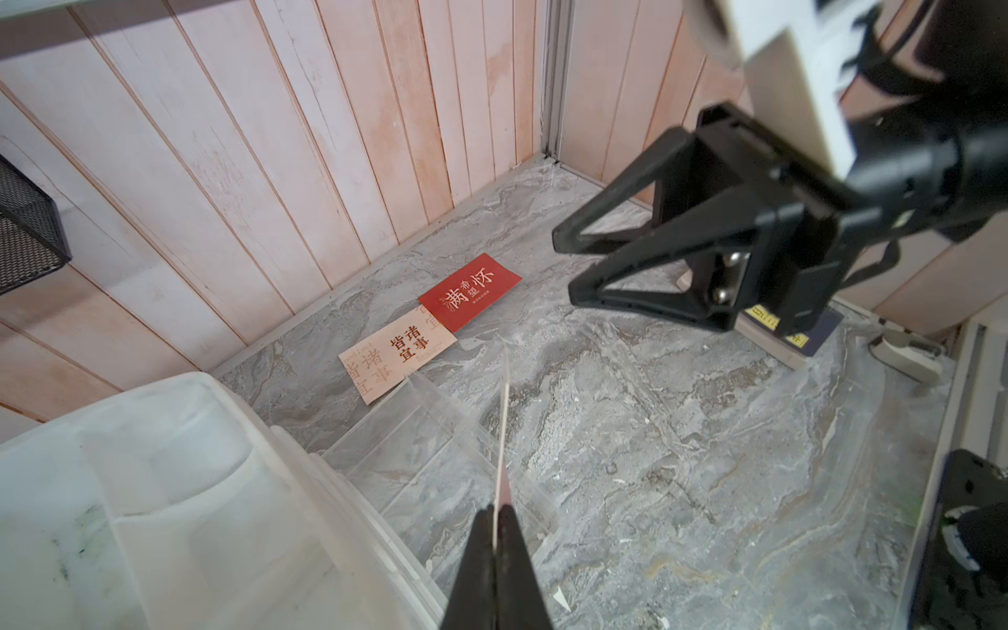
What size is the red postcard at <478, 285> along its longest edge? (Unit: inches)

Roughly 5.2 inches.

